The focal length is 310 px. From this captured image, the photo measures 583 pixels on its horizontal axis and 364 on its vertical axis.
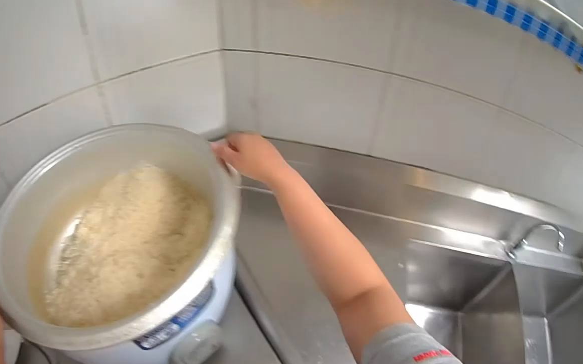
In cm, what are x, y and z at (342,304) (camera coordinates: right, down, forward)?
(6.9, 15.4, 36.8)

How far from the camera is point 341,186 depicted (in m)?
1.274

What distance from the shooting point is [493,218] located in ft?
2.660

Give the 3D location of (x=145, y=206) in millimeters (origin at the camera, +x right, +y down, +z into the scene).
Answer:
(-279, 45, 546)

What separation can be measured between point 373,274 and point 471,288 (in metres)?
0.813

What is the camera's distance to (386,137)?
2.485ft

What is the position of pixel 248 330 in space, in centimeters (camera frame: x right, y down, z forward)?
(-7.9, 29.1, 55.1)

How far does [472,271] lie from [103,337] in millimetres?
1059

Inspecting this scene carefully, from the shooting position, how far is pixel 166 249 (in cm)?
51.8

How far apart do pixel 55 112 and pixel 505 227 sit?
1.242 meters

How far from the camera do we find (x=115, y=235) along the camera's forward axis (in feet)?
1.644

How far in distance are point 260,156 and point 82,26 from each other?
44.4 centimetres

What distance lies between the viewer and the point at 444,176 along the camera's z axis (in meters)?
0.816

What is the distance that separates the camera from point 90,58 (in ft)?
1.610

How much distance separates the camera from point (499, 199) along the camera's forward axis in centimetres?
75.4

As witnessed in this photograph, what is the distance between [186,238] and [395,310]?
0.395 meters

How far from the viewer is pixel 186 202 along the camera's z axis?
59.4cm

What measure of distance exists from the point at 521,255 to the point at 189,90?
106.0cm
